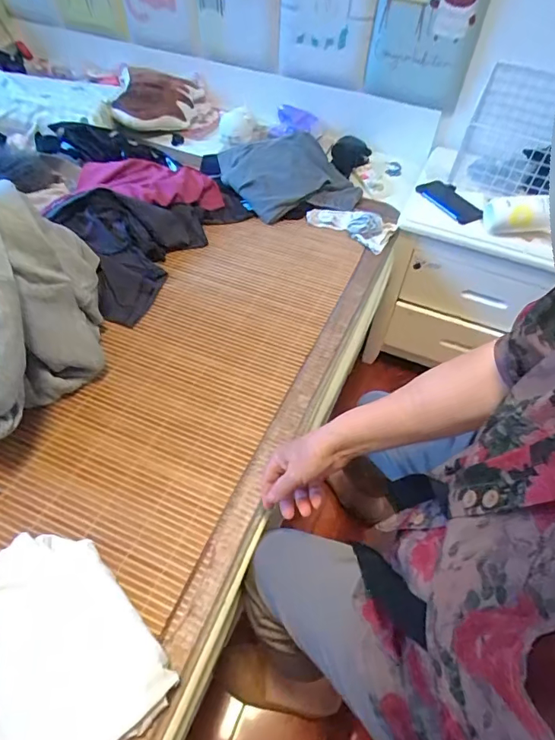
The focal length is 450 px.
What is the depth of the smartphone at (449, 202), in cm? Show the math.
Edges: (426, 183), (477, 221)
Real size parallel to the image plane: about 15.0 cm
Size in pixels = sqrt((477 - 426)^2 + (221 - 183)^2) = 64 px
Depth = focal length * real size / size in pixels = 450 * 15.0 / 64 = 105.5 cm
